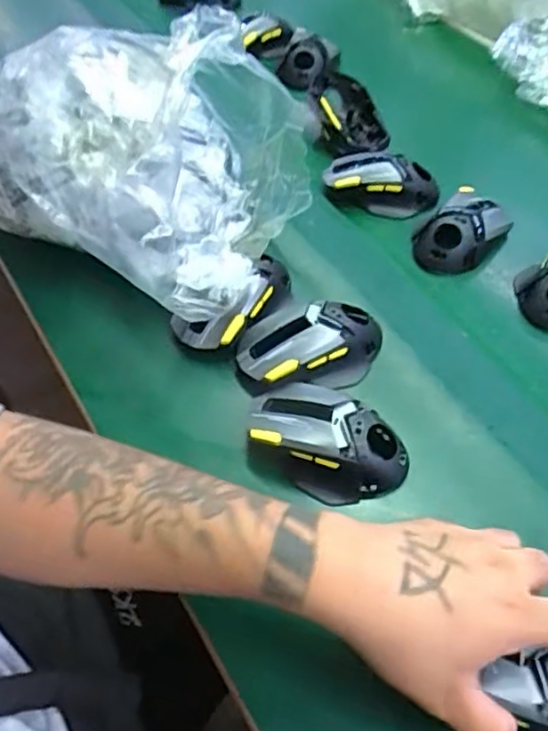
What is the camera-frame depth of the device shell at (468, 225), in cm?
59.5
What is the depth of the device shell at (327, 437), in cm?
44.1
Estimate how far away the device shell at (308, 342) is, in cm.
49.6
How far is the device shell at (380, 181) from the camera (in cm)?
63.2
